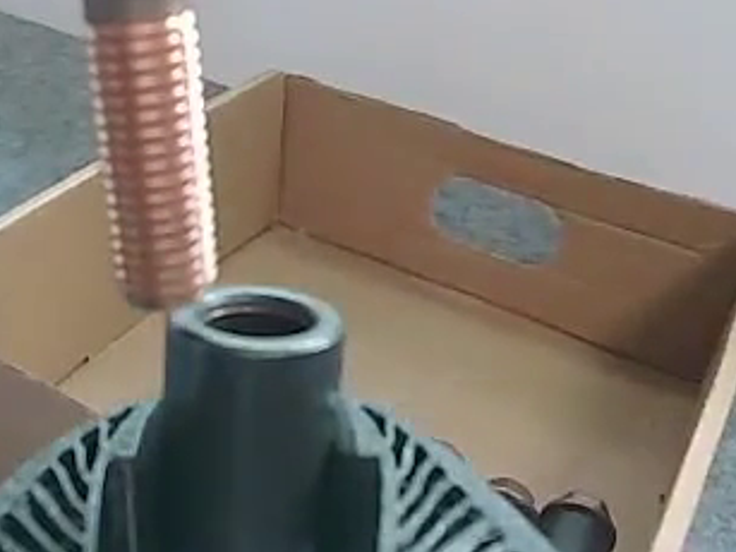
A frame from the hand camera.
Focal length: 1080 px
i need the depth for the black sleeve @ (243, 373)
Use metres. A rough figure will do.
0.11 metres
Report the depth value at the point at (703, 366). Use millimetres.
374 millimetres
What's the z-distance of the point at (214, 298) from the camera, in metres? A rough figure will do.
0.11 metres
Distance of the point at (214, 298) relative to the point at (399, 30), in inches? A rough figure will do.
15 inches
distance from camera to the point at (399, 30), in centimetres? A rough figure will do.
49 centimetres
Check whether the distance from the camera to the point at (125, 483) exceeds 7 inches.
Nope
